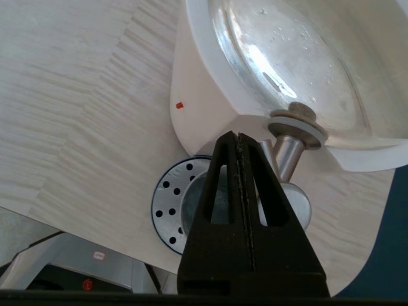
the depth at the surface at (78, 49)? 372 millimeters
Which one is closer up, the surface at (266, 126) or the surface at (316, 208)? the surface at (266, 126)
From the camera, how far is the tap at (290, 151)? 136 millimeters
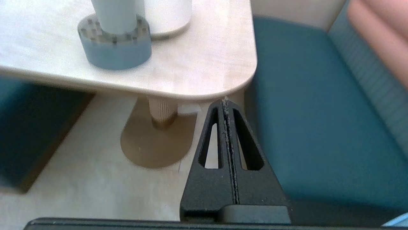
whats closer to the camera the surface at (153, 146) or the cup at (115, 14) the cup at (115, 14)
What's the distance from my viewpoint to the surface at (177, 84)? 352 millimeters
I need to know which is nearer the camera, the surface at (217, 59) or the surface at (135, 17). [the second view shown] the surface at (135, 17)
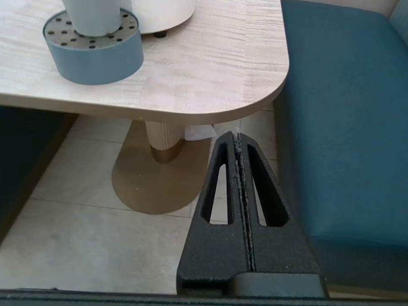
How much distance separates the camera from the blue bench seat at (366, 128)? 748 millimeters
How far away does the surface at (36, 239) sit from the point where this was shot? 945 millimeters
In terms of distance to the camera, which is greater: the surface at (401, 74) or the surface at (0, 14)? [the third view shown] the surface at (401, 74)
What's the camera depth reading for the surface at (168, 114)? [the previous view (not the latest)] 1114 millimeters
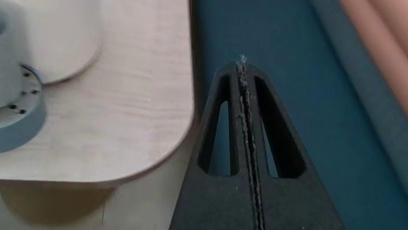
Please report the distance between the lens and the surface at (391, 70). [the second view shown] 827 millimeters
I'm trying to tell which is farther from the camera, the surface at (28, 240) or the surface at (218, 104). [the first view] the surface at (28, 240)
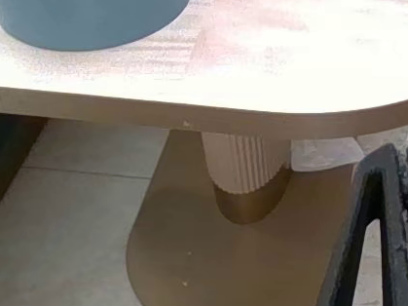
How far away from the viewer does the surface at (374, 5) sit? 386 millimeters
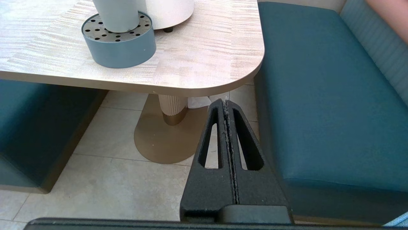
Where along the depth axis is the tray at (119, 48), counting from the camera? 333 millimeters
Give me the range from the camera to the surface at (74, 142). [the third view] 1219 millimeters
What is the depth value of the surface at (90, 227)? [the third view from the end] 1139 millimeters
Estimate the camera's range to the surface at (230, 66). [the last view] 372 millimeters
